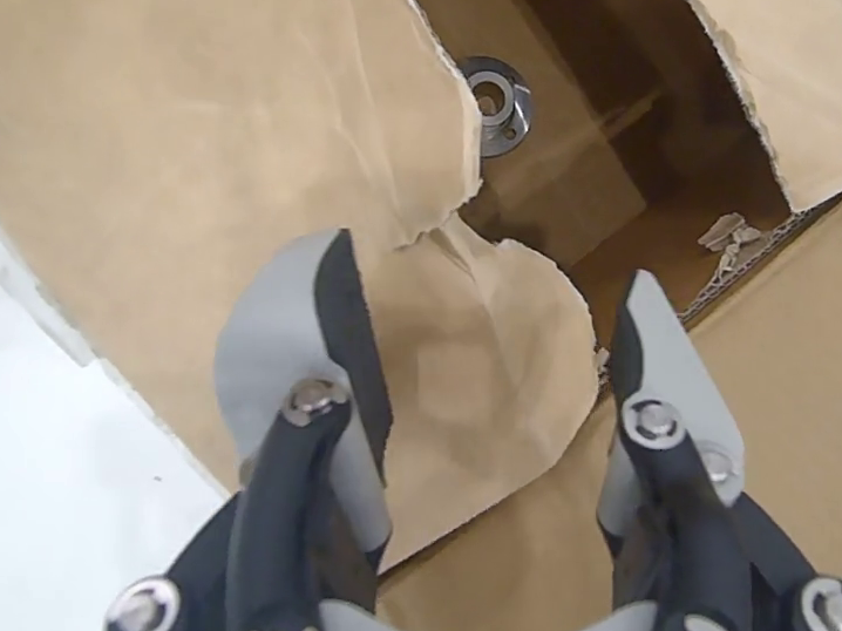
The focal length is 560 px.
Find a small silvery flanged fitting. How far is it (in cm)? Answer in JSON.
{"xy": [500, 101], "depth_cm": 31.0}
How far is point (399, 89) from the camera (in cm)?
14.0
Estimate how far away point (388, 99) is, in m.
0.14
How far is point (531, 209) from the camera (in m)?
0.33
